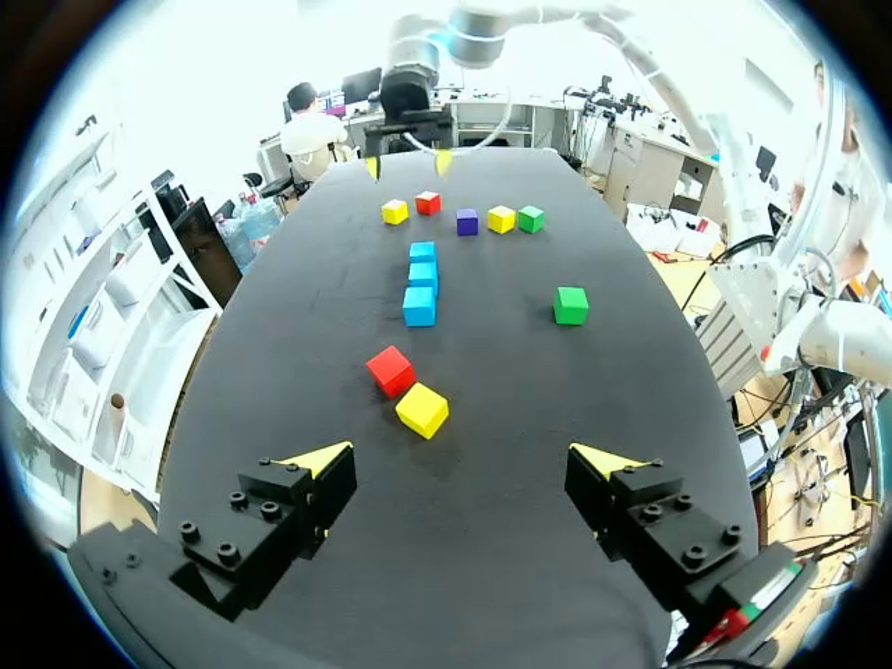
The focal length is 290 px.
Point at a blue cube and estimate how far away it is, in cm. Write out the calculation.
Location: (420, 303)
Opposite edges: (419, 287), (419, 326)
Size in the image = 326 - 287 = 39 px
Actual size ~ 4.2 cm
Distance from the camera = focal length * actual size / size in the image = 290 * 4.2 / 39 = 31.2 cm
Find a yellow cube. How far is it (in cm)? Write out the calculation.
Location: (423, 410)
Opposite edges: (409, 427), (436, 392)
Size in the image = sqrt((436 - 409)**2 + (427 - 392)**2) = 44 px
Actual size ~ 3.7 cm
Distance from the camera = focal length * actual size / size in the image = 290 * 3.7 / 44 = 24.4 cm
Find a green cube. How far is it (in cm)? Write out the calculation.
Location: (572, 303)
Opposite edges: (571, 287), (571, 324)
Size in the image = 324 - 287 = 37 px
Actual size ~ 4.0 cm
Distance from the camera = focal length * actual size / size in the image = 290 * 4.0 / 37 = 31.4 cm
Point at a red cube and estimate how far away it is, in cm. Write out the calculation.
Location: (392, 370)
Opposite edges: (376, 383), (407, 361)
Size in the image = sqrt((407 - 376)**2 + (383 - 361)**2) = 38 px
Actual size ~ 3.4 cm
Distance from the camera = focal length * actual size / size in the image = 290 * 3.4 / 38 = 25.9 cm
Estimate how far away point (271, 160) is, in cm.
204.4
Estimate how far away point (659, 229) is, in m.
1.550
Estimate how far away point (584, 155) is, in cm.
209.0
